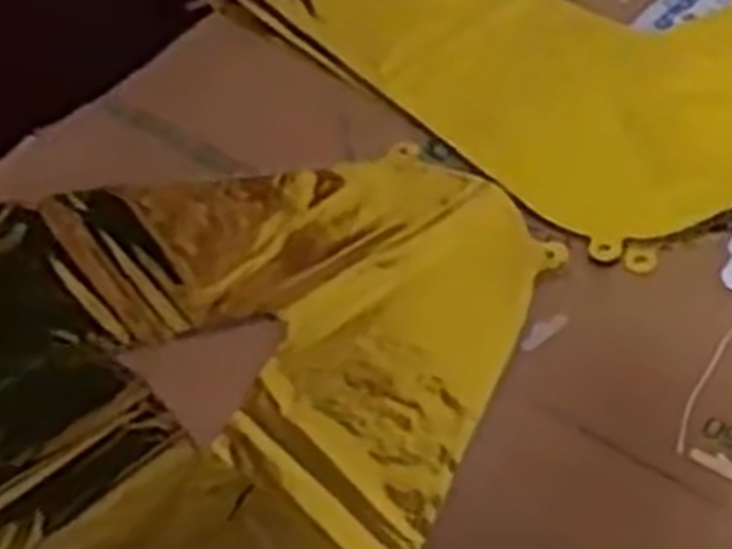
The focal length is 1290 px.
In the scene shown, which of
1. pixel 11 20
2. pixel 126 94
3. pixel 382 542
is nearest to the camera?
pixel 382 542

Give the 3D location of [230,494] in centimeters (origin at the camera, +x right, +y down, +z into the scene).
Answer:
(-5.7, 9.4, 55.6)

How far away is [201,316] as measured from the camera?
2.084 feet

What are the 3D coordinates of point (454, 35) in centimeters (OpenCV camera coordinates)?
(5.2, -13.8, 76.0)

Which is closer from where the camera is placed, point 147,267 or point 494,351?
point 494,351

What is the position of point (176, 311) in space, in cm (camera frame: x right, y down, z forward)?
(-9.0, 1.8, 63.5)

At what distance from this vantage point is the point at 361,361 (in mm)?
590

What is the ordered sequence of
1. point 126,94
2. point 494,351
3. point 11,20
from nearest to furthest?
1. point 494,351
2. point 126,94
3. point 11,20

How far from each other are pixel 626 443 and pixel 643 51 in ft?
0.900

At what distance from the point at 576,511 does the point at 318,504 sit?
110mm

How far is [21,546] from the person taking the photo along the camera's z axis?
55.0cm

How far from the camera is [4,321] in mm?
632

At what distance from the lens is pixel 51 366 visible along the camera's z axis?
1.987 feet

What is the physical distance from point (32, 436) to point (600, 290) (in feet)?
0.875

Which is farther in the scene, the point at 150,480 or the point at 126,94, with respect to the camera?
the point at 126,94

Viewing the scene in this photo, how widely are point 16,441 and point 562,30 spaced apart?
380mm

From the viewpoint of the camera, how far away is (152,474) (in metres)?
0.563

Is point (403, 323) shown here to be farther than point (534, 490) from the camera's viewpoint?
Yes

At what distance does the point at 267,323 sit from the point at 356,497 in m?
0.102

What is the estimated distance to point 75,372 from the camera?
604 millimetres

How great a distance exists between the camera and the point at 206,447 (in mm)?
569

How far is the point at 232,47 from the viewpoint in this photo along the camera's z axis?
76.9 centimetres

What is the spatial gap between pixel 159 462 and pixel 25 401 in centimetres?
7.5
